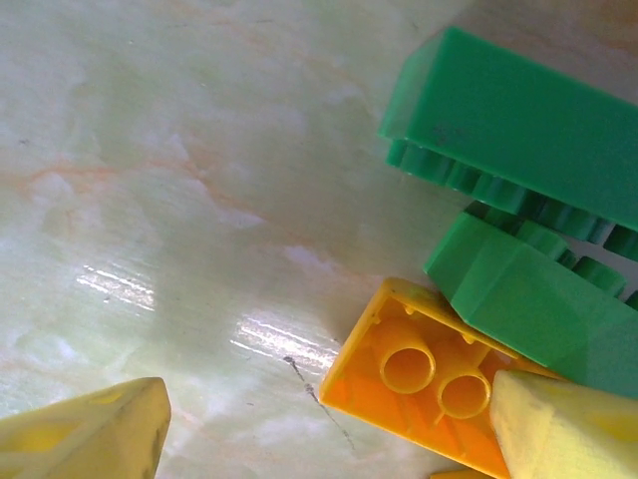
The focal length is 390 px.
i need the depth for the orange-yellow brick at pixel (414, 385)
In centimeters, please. ~9 centimeters
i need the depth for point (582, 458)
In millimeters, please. ~61 millimeters
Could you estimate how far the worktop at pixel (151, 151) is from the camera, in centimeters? ~10 centimeters
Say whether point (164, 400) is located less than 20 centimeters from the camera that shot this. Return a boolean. true
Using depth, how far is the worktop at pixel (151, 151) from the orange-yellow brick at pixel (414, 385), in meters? ~0.08 meters
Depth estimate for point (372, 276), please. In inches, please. ~4 inches
